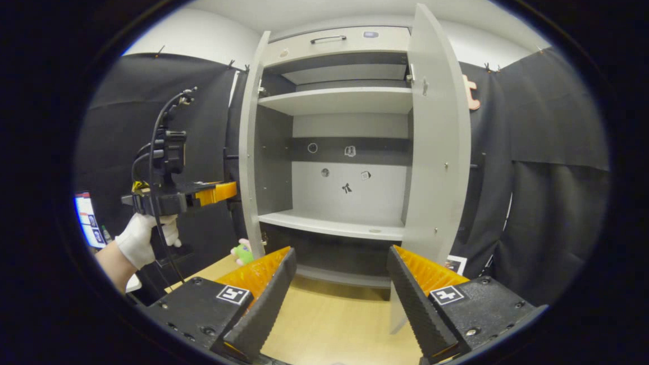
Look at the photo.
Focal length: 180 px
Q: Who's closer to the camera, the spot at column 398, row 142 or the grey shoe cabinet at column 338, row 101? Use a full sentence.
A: Comparing the spot at column 398, row 142 and the grey shoe cabinet at column 338, row 101, the smaller distance from the camera belongs to the grey shoe cabinet at column 338, row 101.
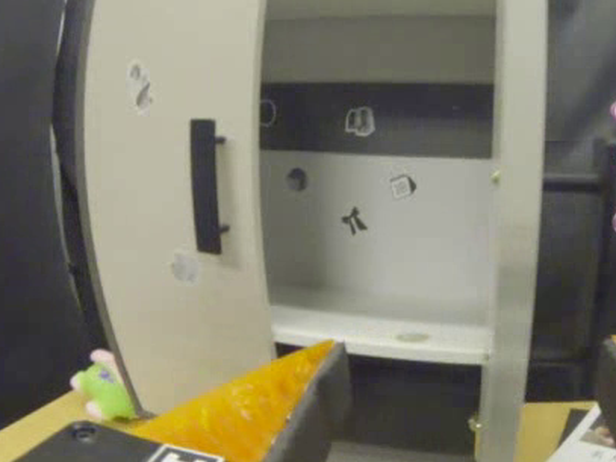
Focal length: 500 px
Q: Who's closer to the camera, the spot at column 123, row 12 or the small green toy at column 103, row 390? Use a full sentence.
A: Comparing the spot at column 123, row 12 and the small green toy at column 103, row 390, the smaller distance from the camera belongs to the spot at column 123, row 12.
